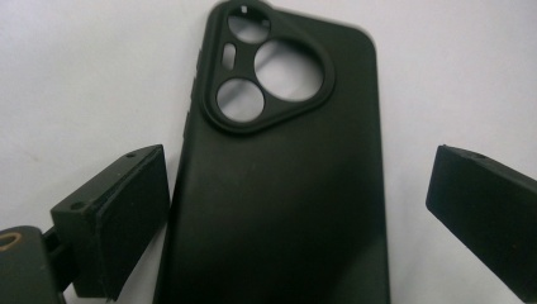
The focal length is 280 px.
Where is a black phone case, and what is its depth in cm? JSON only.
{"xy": [276, 234], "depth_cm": 9.6}
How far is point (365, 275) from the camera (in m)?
0.098
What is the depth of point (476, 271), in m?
0.114
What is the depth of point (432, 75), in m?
0.144
